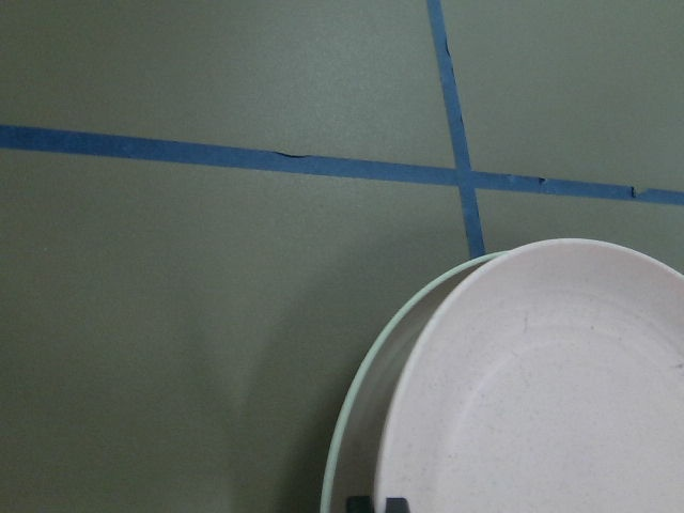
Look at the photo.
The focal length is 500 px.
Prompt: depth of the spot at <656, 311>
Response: 0.232 m

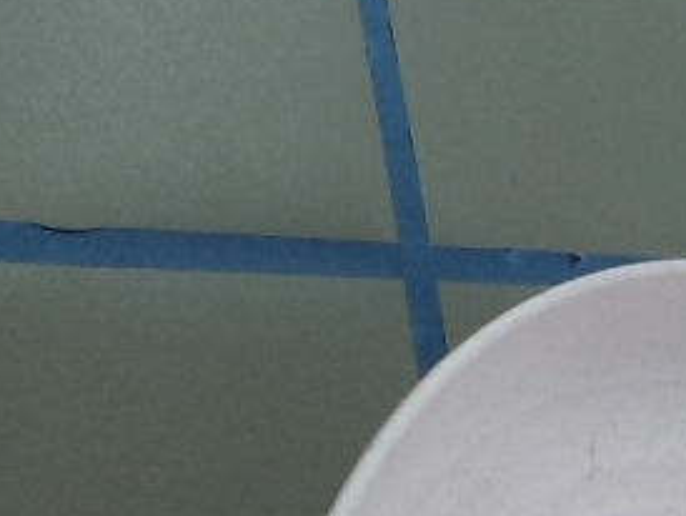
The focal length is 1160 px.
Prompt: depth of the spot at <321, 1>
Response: 0.318 m

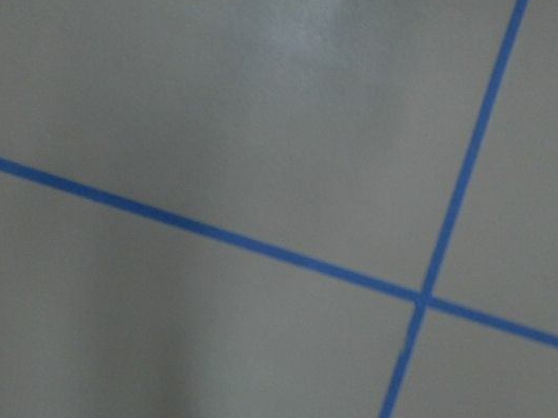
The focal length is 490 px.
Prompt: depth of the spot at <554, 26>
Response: 0.418 m

